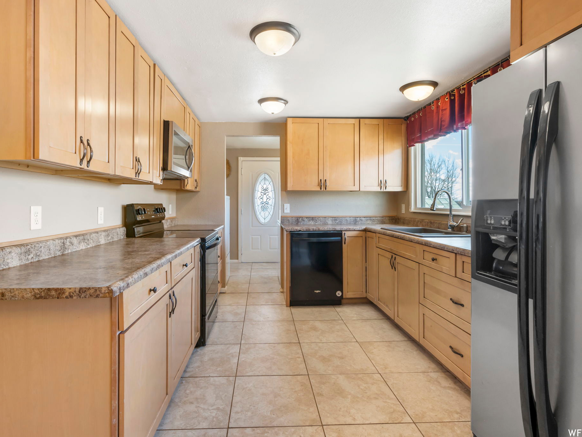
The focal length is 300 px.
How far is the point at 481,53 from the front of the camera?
2252 millimetres

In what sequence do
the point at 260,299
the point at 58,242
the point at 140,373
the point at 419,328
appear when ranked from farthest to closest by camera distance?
the point at 260,299 > the point at 419,328 > the point at 58,242 > the point at 140,373

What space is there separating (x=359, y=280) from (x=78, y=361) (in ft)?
9.68

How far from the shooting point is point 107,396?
0.98m

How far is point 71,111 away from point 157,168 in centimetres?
105

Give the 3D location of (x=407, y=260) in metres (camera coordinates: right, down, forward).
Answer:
(0.99, 0.36, 2.60)

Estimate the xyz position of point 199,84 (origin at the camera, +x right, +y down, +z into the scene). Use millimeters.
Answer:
(-835, -1224, 2710)

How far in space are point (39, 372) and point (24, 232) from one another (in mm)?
748

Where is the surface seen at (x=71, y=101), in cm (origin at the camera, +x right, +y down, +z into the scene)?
(-92, -49, 122)

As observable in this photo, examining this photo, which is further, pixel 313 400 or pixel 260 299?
pixel 260 299

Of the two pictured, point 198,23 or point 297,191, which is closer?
point 198,23

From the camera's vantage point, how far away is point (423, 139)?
3377 mm

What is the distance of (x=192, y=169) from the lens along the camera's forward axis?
11.3 ft

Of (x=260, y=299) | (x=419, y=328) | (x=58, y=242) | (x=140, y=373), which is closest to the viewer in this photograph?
(x=140, y=373)

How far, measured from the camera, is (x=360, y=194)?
13.5ft

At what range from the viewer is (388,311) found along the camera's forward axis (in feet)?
9.76

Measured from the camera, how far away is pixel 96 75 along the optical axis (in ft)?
4.67

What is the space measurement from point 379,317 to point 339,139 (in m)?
2.11

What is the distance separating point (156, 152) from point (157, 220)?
842mm

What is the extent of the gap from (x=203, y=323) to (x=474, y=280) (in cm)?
193

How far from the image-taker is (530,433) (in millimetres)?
995

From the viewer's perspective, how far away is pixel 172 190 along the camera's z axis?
3.62m

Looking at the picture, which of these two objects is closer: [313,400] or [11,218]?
[11,218]
